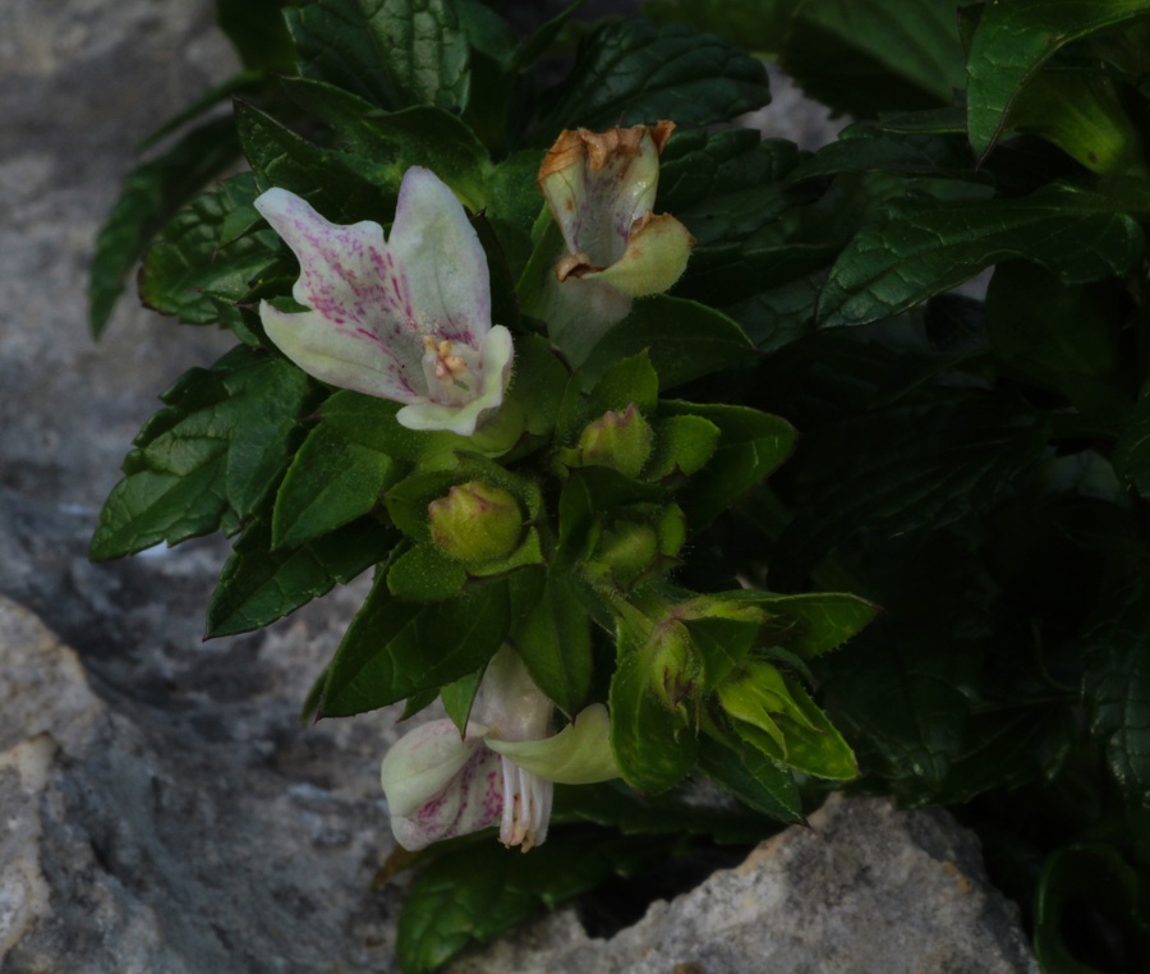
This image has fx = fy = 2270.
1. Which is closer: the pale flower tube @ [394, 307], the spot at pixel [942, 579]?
the pale flower tube @ [394, 307]
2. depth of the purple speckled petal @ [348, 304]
16.0 cm
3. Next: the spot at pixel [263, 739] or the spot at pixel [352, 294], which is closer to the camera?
the spot at pixel [352, 294]
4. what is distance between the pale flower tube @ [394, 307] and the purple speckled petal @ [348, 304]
0.3 cm
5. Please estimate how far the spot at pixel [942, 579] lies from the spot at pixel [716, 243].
4.0 cm
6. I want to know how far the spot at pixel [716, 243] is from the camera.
18.2 cm
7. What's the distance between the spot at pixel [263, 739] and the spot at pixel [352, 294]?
7.6 cm
